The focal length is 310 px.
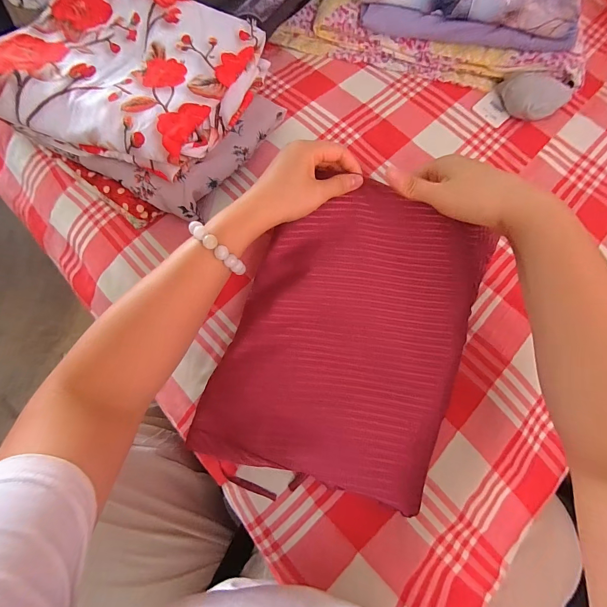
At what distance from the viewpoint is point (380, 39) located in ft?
1.55

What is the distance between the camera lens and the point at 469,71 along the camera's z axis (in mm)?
476

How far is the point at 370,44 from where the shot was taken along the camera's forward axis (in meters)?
0.48

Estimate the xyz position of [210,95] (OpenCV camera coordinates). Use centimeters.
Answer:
(-10.7, -23.6, 33.8)

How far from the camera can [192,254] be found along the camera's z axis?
271mm

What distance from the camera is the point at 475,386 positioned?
350 mm

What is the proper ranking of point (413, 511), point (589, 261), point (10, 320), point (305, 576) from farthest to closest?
point (10, 320) > point (305, 576) > point (413, 511) > point (589, 261)

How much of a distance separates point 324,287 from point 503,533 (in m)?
0.33

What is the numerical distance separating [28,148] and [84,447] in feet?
1.48

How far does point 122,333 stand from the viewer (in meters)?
0.25

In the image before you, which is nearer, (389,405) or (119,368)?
(119,368)

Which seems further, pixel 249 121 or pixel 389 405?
pixel 249 121

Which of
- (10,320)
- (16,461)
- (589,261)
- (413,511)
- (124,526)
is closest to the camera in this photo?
(16,461)

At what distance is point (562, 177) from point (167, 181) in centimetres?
51.8

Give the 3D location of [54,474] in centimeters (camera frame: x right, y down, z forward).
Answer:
(-15.8, 10.7, 19.2)

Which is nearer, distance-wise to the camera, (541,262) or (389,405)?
(541,262)

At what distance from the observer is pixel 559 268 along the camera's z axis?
0.803 feet

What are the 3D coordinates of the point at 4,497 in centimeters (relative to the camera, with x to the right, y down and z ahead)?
(-17.8, 11.5, 18.0)

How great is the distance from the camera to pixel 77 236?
0.40m

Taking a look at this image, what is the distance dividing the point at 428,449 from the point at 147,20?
1.934 ft

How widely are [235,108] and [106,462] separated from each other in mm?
391

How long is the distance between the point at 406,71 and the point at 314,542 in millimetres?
644

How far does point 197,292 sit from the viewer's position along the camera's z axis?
0.28 m
